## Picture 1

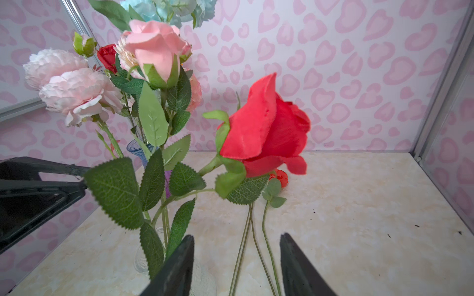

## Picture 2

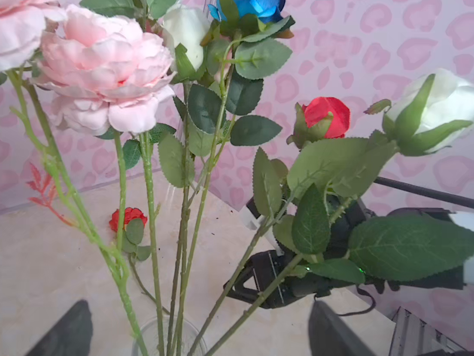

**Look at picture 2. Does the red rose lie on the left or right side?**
Right

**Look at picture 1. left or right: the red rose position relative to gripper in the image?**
Left

